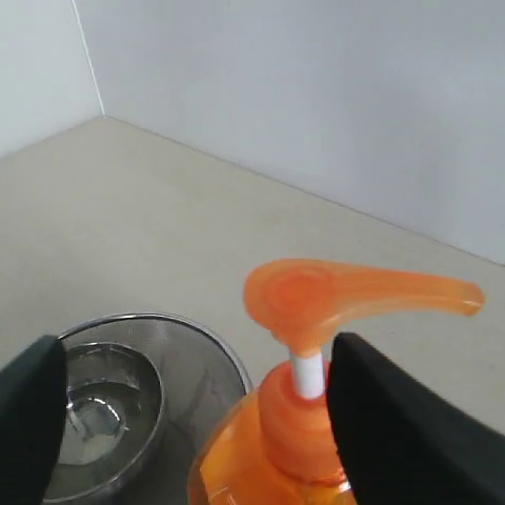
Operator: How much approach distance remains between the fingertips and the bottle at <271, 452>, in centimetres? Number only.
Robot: 4.0
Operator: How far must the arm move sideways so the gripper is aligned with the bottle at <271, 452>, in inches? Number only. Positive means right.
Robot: 1.0
